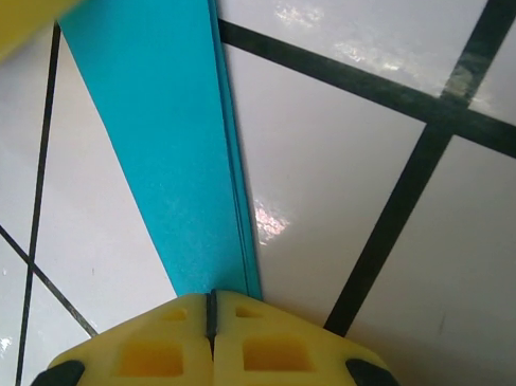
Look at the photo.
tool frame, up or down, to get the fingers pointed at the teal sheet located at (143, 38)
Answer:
You'd move up.
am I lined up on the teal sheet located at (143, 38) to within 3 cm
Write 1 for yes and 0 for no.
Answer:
0
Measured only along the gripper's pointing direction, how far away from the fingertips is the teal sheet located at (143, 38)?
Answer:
1.1 in from the fingertips.
